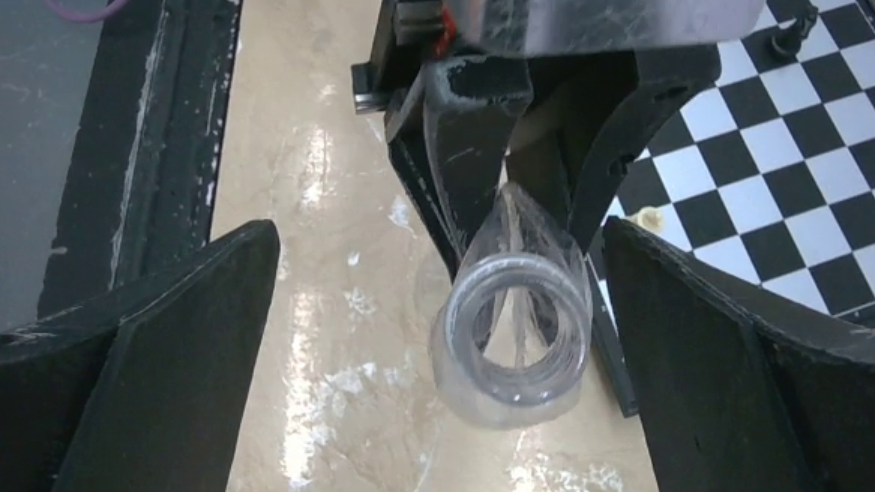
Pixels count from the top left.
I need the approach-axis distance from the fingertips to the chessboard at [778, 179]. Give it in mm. 181
